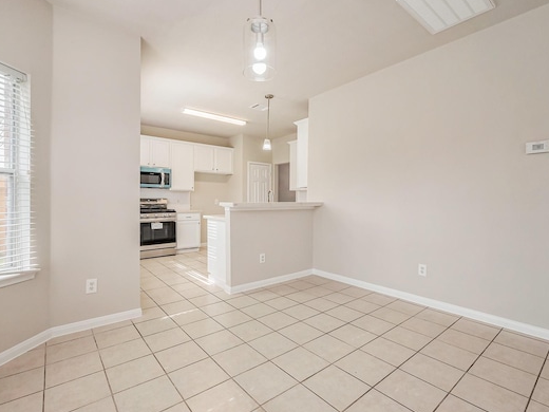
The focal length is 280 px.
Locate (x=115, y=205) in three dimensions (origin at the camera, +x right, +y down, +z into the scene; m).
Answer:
(-1.44, -0.01, 2.51)

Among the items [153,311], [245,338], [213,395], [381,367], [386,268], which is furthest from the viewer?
[386,268]

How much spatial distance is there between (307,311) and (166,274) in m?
2.39

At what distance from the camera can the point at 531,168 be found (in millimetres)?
2312

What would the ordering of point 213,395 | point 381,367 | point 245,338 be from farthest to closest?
1. point 245,338
2. point 381,367
3. point 213,395

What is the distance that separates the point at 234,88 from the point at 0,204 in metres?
2.91

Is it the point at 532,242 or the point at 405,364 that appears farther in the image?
the point at 532,242

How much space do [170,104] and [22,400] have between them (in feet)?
13.5

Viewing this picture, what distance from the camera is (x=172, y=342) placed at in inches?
85.9

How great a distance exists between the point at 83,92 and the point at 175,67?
1.26 m

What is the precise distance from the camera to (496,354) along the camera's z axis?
205 centimetres

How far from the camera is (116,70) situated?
8.20 feet

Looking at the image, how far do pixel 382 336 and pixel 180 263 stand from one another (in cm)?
363

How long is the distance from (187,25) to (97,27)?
770 mm

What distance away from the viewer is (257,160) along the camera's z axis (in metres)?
6.91

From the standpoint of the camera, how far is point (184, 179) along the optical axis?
19.9ft

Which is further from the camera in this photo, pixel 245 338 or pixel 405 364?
pixel 245 338

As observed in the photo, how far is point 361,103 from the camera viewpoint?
3544 millimetres

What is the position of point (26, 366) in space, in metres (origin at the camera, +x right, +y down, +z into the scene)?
(-1.66, 1.07, 1.87)

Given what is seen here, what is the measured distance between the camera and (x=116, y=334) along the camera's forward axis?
232 centimetres

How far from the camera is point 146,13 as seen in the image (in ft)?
7.54

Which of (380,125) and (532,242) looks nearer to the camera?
(532,242)

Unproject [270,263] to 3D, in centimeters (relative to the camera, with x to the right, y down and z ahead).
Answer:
(-5, 76, 369)
